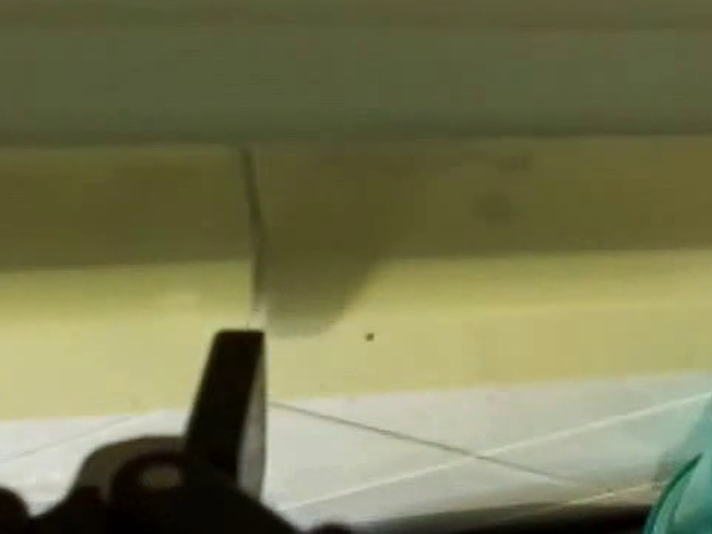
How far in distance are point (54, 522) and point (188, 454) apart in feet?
0.051

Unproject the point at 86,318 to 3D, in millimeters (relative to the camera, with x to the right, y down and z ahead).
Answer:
(-41, 8, 167)

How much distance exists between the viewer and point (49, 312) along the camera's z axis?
0.542ft

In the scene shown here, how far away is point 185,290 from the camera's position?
0.167 metres

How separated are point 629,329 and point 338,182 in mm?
60

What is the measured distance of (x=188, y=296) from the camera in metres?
0.168

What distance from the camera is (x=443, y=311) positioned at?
17.5 centimetres

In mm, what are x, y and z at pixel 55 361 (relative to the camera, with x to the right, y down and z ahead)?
(-47, 15, 170)

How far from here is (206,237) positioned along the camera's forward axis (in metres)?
0.165

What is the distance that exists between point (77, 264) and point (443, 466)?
17.4cm

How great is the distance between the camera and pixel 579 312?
18.3 cm

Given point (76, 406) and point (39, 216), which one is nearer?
point (39, 216)

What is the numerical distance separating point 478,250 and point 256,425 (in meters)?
0.053

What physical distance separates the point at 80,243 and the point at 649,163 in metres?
0.095

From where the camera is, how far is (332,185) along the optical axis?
0.564ft

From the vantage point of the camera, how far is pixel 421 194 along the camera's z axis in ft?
0.574

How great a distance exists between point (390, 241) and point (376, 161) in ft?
0.044

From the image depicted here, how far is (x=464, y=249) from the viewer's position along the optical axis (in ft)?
0.570

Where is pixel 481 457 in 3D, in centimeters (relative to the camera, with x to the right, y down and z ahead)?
(3.5, 5.3, 30.6)
